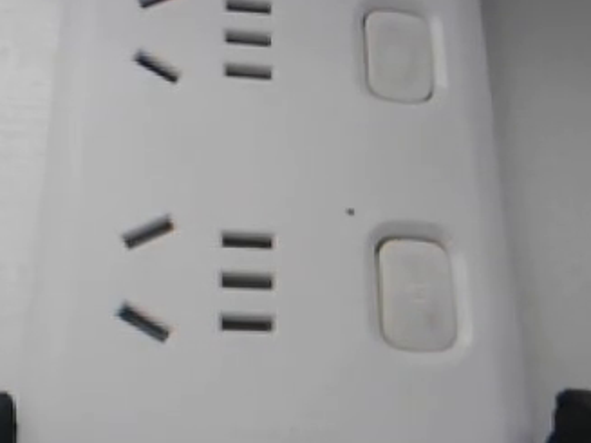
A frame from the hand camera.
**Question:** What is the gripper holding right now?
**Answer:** The gripper does not appear to be holding anything.

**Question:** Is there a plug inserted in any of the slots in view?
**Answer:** No, all of the slots in view are empty.

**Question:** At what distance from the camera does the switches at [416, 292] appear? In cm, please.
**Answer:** Roughly 12.2 centimetres

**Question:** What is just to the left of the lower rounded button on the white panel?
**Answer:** A group of dark slots

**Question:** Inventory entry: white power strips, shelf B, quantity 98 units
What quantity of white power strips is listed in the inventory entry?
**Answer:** 98 units

